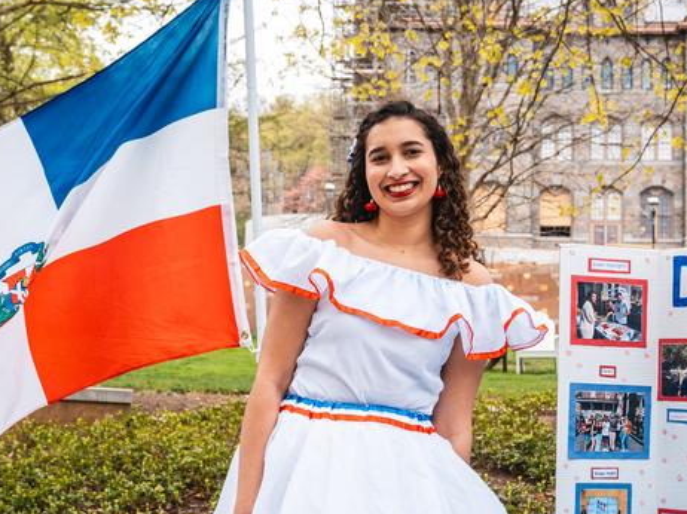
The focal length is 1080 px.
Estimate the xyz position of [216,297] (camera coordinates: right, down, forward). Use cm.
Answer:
(-56, 18, 472)

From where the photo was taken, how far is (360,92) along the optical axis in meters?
16.3

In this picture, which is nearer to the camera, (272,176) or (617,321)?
(617,321)

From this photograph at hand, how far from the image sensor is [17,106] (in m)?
14.3

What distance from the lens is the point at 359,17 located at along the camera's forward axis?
1576 cm

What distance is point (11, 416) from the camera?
4312 millimetres

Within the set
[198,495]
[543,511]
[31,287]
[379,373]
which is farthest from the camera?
[198,495]

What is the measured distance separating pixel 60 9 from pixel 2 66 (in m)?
4.97

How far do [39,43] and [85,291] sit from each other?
42.8 feet

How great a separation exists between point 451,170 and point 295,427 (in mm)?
900

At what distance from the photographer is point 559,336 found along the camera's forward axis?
2824mm

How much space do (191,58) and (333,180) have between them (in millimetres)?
39500

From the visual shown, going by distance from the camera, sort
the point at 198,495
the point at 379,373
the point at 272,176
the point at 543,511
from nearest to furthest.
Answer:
1. the point at 379,373
2. the point at 543,511
3. the point at 198,495
4. the point at 272,176

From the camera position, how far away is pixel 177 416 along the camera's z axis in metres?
11.8

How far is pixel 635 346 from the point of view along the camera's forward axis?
2.84 meters

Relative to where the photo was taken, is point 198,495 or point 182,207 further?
point 198,495

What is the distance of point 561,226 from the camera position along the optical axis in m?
56.8

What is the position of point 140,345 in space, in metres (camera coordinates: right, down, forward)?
(-0.89, 0.39, 4.68)

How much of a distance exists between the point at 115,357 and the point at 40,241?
59 centimetres

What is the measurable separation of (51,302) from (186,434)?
5727 mm

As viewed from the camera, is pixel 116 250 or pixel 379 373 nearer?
pixel 379 373

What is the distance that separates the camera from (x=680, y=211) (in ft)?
185

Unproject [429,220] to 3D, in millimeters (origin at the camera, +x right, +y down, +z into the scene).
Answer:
(244, -103, 3112)
